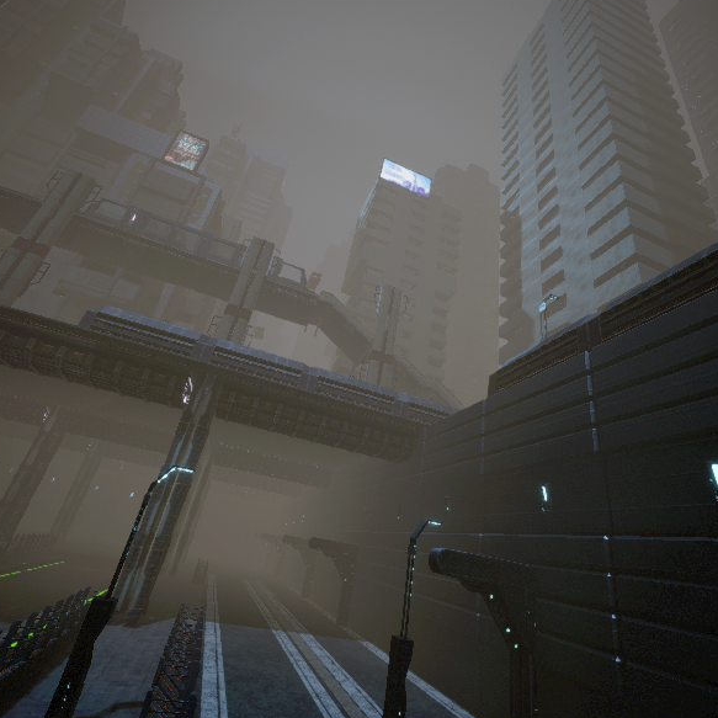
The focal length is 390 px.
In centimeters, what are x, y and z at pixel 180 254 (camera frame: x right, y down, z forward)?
(-1709, -1004, 3797)

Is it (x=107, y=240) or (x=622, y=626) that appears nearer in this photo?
(x=622, y=626)

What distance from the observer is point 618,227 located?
32781 millimetres

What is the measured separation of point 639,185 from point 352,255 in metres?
46.0

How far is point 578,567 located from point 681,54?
4083 inches

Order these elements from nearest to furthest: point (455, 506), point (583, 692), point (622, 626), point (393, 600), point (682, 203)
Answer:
point (622, 626), point (583, 692), point (455, 506), point (393, 600), point (682, 203)

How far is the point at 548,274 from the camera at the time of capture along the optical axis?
40.0 metres

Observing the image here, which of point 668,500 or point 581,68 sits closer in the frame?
point 668,500

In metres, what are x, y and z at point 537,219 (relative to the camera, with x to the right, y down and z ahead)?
(20.54, -16.01, 44.83)

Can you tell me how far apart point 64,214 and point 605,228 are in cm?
4644

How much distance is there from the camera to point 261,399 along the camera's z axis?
22.7 meters

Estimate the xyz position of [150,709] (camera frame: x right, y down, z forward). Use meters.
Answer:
(-4.10, 6.92, 7.90)

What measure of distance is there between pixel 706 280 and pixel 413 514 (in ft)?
57.8

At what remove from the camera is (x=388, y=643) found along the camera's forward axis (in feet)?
69.4

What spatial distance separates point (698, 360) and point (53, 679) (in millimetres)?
19268

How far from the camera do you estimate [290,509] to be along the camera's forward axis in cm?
6070

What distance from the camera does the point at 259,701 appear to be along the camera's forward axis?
11.9 meters

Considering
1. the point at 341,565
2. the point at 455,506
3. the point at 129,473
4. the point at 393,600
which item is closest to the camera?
the point at 455,506

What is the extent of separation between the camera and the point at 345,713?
40.1ft

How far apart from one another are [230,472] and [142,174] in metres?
41.6

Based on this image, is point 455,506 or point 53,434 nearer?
point 455,506

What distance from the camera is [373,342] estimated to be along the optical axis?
3887 centimetres

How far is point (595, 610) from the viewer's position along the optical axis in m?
10.8
